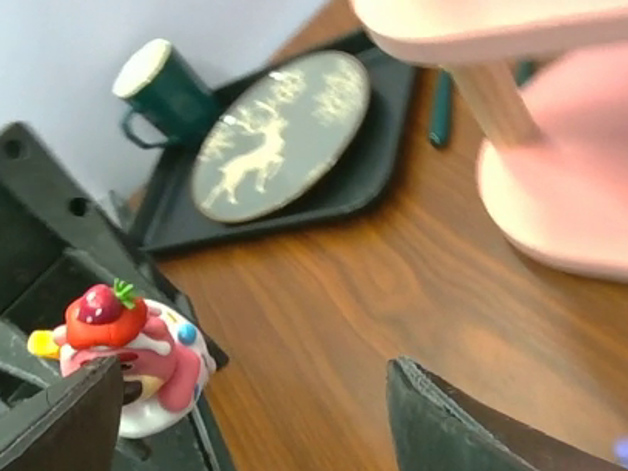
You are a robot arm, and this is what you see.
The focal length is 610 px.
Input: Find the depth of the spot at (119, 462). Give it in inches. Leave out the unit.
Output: 19.2
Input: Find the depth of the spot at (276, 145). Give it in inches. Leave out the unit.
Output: 24.8
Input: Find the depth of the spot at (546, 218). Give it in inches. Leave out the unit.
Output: 14.9
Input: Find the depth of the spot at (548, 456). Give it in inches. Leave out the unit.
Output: 3.4
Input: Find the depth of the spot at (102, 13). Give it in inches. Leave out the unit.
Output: 27.6
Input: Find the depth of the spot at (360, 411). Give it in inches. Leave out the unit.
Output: 15.8
